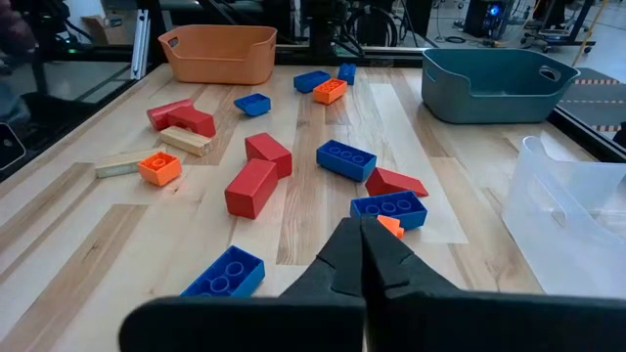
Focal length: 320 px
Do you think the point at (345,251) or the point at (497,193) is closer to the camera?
Out of the point at (345,251) and the point at (497,193), closest to the camera is the point at (345,251).
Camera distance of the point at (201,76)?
From where the picture was taken, the point at (201,76) is about 595mm away.
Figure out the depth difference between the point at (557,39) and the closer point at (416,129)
From the viewpoint, the point at (557,39) is farther than the point at (416,129) by approximately 3402mm.
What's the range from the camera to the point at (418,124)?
The distance between the lens and the point at (418,124) is 485mm.
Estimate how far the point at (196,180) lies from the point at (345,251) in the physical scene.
The segment joining the point at (345,251) and the point at (196,180) has a length of 321mm.
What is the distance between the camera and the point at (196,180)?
The point at (196,180) lies at roughly 361mm from the camera.
